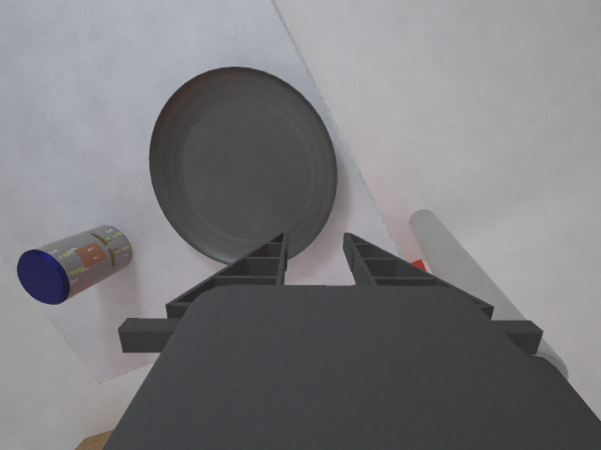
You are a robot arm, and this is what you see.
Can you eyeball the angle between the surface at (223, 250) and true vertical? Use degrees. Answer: 61
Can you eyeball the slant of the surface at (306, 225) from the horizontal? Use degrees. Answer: 26
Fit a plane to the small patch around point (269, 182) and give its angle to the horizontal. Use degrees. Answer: 0
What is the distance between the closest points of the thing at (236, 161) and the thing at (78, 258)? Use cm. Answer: 9.8
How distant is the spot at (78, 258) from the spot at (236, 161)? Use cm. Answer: 23.1
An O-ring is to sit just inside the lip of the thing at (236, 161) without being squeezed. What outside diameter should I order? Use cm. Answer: 23.8
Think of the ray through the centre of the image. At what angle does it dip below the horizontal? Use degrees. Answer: 69
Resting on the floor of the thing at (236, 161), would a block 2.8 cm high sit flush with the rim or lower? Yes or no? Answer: No.
